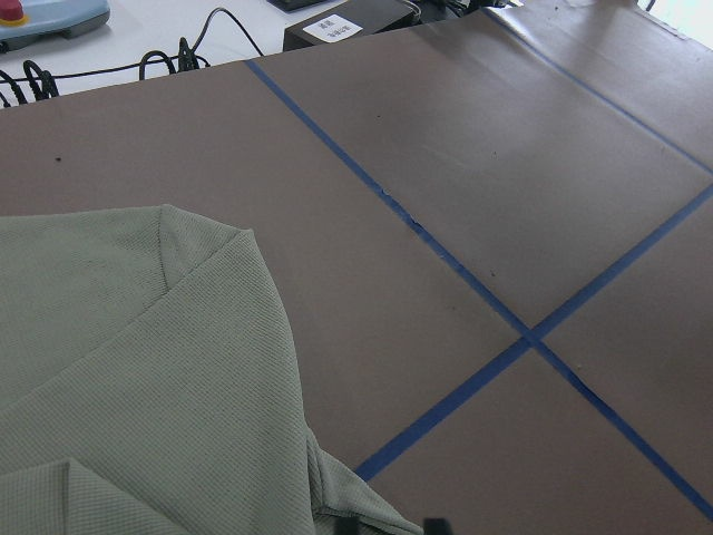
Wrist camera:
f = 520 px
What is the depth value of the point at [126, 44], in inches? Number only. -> 27.7
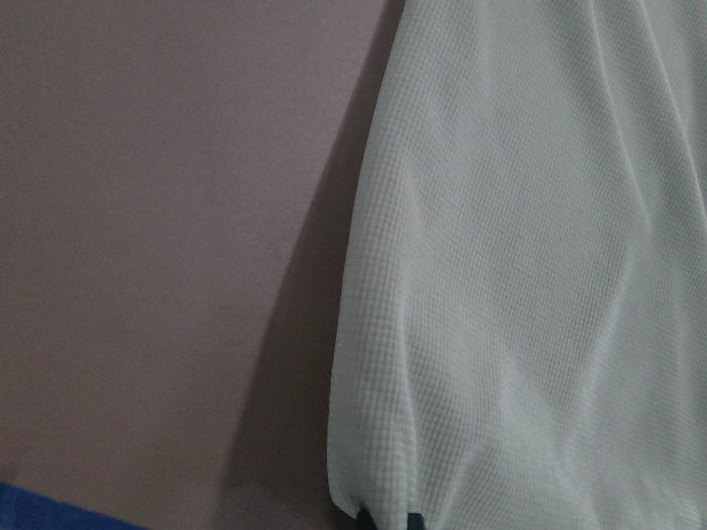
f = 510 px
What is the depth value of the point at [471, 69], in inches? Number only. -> 8.1
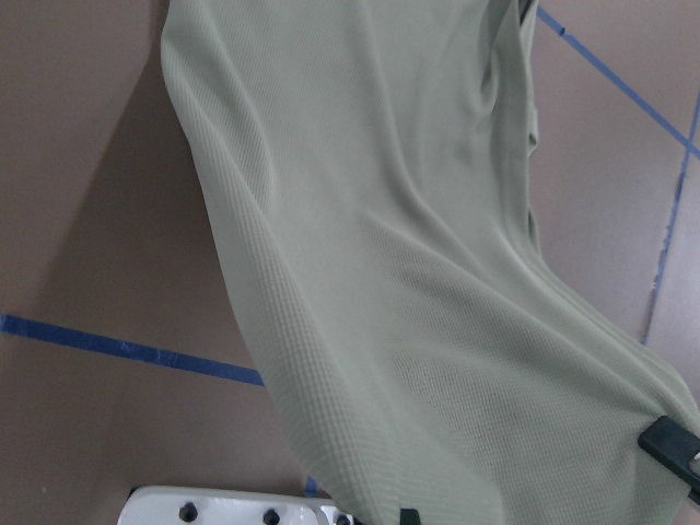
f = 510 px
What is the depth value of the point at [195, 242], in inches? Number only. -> 14.1
